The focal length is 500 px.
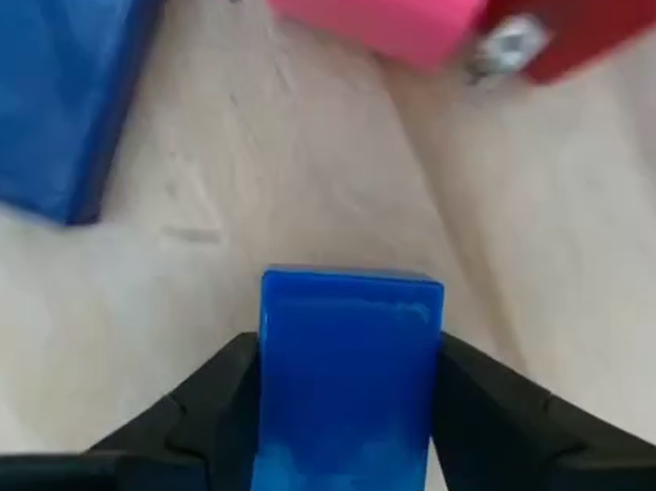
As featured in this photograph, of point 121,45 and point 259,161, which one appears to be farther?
point 259,161

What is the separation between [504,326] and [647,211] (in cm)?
4.3

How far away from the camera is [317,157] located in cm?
11.9

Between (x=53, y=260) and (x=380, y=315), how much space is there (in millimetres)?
81

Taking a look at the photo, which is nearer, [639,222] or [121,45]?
[121,45]

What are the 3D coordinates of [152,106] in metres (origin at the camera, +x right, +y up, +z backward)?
(-0.041, 0.033, -0.115)

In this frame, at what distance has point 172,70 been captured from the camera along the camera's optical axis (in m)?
0.115

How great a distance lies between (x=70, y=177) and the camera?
10.0 centimetres

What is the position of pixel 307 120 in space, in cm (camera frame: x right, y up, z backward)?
(-0.5, 2.9, -11.8)

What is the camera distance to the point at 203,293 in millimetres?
121

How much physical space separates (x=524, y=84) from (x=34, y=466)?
0.120 metres

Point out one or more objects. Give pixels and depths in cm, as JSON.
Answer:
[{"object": "small blue block", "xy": [348, 335], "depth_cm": 9.5}]

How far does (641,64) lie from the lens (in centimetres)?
12.1

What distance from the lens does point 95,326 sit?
121mm

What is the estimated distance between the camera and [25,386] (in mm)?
121

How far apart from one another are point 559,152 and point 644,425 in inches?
2.90

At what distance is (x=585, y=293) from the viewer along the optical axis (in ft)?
0.418
